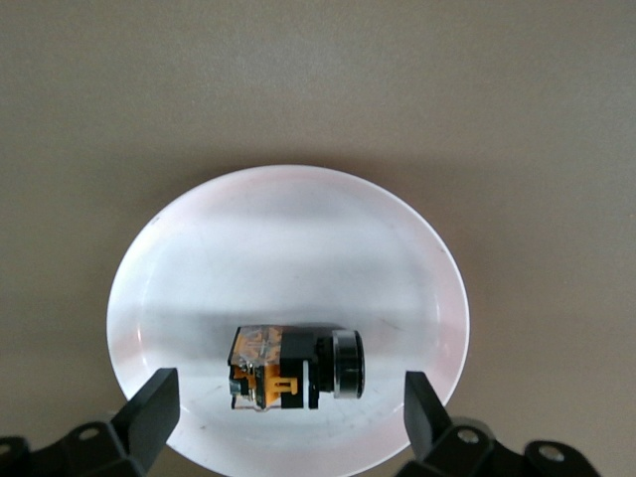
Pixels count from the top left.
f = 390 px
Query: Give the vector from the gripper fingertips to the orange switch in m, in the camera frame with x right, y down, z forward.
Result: (-0.002, 0.002, 0.020)
